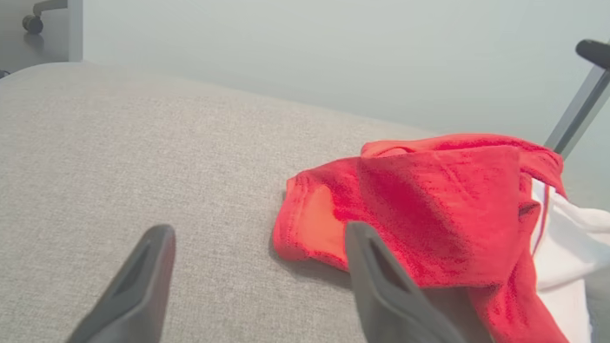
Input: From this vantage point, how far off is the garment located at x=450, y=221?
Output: 253 mm
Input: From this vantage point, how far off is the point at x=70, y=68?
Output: 484 mm
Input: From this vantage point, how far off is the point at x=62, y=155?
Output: 317 mm
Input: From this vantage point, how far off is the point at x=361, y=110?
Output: 887 mm
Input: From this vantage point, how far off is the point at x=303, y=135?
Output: 447 mm
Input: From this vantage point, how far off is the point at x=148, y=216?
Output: 279 mm
